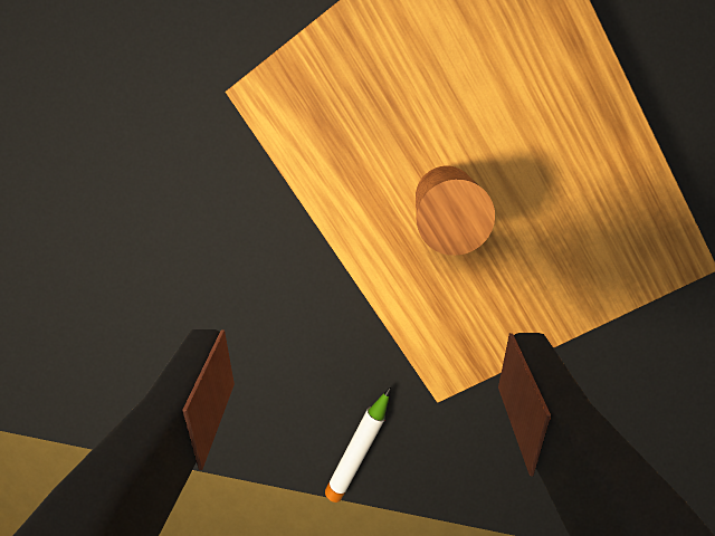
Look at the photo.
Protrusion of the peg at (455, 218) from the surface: 5.7 cm
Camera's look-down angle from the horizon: 71°
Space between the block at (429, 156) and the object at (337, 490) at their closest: 2.9 cm
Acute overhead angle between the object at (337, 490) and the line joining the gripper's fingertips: 67°
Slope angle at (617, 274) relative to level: 0°
